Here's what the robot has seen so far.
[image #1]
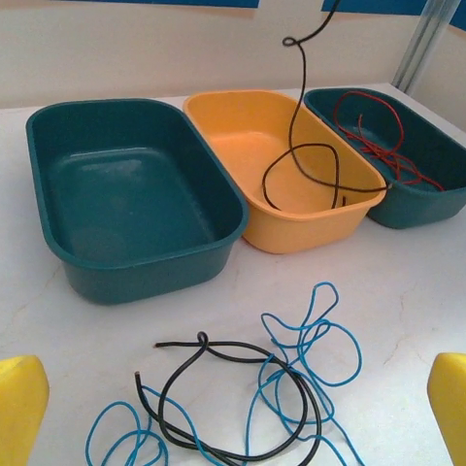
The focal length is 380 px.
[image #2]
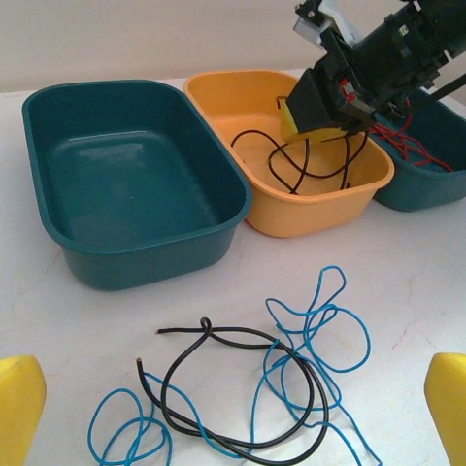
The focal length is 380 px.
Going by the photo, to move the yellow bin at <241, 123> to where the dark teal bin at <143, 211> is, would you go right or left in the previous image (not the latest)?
left
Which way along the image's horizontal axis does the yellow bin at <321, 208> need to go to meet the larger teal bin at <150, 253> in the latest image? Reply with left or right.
left
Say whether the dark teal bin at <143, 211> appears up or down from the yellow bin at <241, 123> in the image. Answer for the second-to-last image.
down
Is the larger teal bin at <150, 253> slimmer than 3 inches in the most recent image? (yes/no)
no
